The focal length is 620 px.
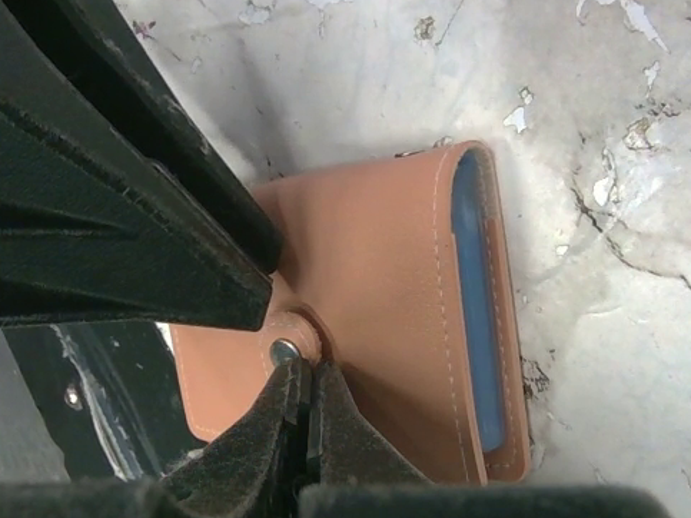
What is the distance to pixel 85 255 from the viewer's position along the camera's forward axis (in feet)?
0.406

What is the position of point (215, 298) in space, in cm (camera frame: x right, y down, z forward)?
(-2.8, 0.8, 13.2)

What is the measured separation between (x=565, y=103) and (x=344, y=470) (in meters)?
0.083

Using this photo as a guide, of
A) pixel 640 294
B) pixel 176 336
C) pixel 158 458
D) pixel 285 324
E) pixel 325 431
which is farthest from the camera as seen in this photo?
pixel 158 458

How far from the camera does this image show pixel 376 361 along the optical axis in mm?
138

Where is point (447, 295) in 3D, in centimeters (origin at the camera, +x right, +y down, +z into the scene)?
(2.0, 0.7, 12.4)

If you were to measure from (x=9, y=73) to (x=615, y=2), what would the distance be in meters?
0.104

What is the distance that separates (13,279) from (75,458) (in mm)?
193

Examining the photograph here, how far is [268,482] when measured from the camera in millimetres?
77

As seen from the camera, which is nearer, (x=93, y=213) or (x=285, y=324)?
(x=93, y=213)

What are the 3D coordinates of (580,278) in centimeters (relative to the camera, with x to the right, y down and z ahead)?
(4.6, 0.4, 12.4)

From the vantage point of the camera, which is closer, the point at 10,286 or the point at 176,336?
the point at 10,286

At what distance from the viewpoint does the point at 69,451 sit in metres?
0.292

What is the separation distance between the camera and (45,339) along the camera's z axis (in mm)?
293

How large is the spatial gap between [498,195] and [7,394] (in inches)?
12.32

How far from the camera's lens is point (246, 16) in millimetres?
178

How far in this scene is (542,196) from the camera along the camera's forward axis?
0.417 ft

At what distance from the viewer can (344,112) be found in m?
0.159

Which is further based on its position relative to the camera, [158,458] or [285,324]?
[158,458]

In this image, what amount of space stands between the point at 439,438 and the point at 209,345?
75 mm

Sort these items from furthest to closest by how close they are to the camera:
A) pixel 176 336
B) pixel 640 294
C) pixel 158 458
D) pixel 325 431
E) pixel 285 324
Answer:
pixel 158 458
pixel 176 336
pixel 285 324
pixel 640 294
pixel 325 431

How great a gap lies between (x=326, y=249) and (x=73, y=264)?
54 mm

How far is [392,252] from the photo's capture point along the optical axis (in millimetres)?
130
